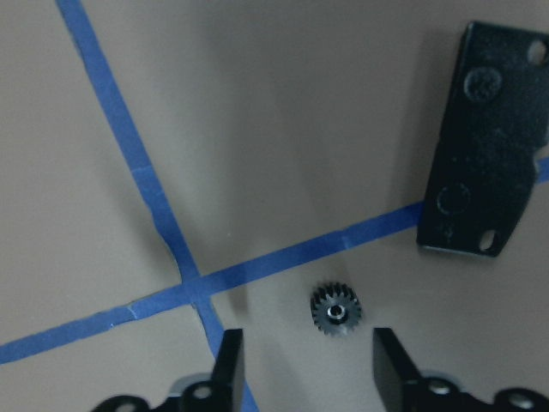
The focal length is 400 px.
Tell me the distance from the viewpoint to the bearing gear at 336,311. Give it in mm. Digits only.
175
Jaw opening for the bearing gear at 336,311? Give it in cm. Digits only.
2.1
